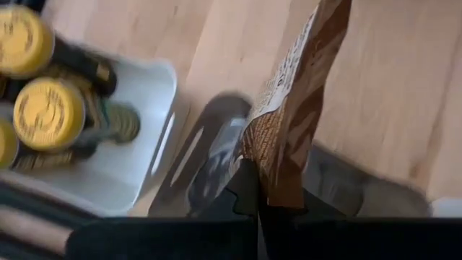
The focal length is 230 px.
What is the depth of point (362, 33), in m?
0.267
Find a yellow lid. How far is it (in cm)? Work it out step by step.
Pixel: (48, 115)
Edge pixels: (49, 78), (49, 149)
Size in pixels = 149 - 78 = 71 px
Actual size: about 5.1 cm
Distance from the camera = focal length * actual size / size in pixels = 230 * 5.1 / 71 = 16.5 cm
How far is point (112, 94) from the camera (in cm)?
27.2
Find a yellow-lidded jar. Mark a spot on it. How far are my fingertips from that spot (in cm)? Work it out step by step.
Where the fingertips would meet: at (254, 173), depth: about 11.0 cm
Yellow-lidded jar: at (9, 139), depth: about 17.2 cm
Forward = object depth - fingertip depth = 17.2 - 11.0 = 6.2 cm
Right of the fingertips: about -17.6 cm
Down from the fingertips: about -1.4 cm
Straight-line distance = sqrt(forward^2 + right^2 + down^2) = sqrt(6.2^2 + (-17.6)^2 + (-1.4)^2) = 18.7 cm
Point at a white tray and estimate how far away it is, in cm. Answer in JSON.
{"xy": [102, 185], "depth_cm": 24.7}
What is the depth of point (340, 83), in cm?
26.5
